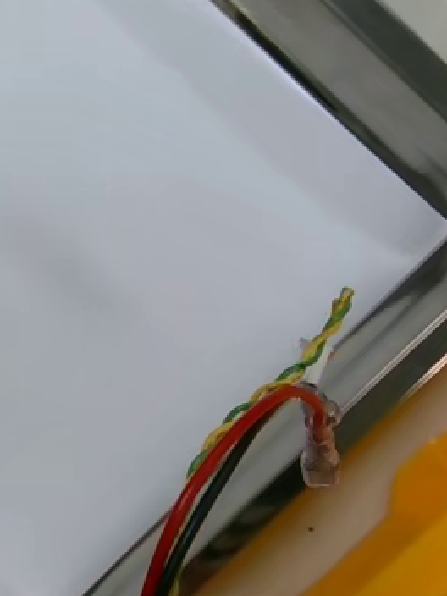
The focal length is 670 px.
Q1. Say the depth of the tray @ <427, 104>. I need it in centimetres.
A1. About 21.2 centimetres from the camera.

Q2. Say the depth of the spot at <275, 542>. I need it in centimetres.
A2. About 24.0 centimetres from the camera.

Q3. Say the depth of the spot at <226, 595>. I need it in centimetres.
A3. About 24.0 centimetres from the camera.

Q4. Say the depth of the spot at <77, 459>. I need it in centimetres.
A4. About 23.5 centimetres from the camera.

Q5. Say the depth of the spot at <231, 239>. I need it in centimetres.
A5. About 23.6 centimetres from the camera.

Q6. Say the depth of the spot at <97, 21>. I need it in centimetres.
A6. About 23.7 centimetres from the camera.

